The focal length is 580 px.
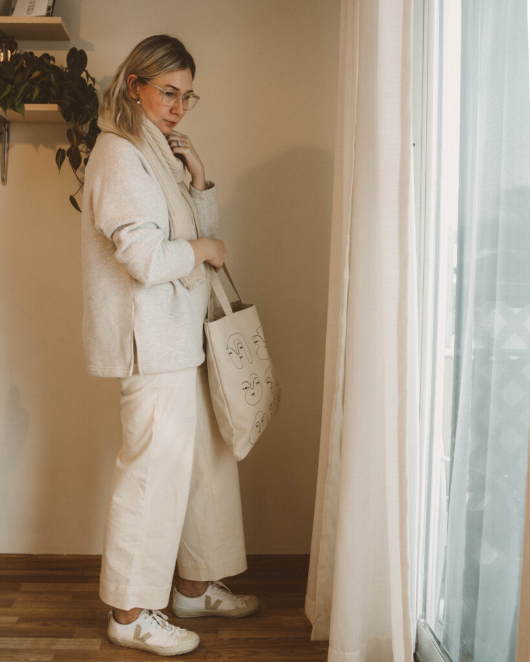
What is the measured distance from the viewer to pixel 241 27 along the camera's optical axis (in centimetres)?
188

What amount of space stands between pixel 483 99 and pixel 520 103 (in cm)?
15

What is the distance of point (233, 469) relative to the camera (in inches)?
67.9

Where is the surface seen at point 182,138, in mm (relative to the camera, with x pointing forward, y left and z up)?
(1609, 229, 535)

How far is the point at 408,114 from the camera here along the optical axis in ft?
3.60

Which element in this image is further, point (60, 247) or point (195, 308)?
point (60, 247)

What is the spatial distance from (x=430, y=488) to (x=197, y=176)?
104 cm

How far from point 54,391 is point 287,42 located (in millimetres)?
1382

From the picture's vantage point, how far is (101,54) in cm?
186

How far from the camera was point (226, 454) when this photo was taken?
1.71 meters

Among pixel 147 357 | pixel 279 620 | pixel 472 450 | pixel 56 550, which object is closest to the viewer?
pixel 472 450

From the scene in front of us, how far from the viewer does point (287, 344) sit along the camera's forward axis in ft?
6.48

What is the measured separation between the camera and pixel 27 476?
1967mm

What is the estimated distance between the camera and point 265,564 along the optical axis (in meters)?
1.98

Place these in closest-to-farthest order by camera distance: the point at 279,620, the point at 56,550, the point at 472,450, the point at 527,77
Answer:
1. the point at 527,77
2. the point at 472,450
3. the point at 279,620
4. the point at 56,550

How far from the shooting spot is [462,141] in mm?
1153

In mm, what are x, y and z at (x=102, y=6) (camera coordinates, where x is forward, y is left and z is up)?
(1856, 519, 1039)

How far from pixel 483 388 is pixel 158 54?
1102 mm

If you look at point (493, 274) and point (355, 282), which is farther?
point (355, 282)

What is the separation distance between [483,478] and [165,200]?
38.1 inches

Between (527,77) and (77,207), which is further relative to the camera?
(77,207)

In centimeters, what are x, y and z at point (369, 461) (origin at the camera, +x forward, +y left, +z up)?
(124, -22, -28)

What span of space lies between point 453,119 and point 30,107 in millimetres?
1205
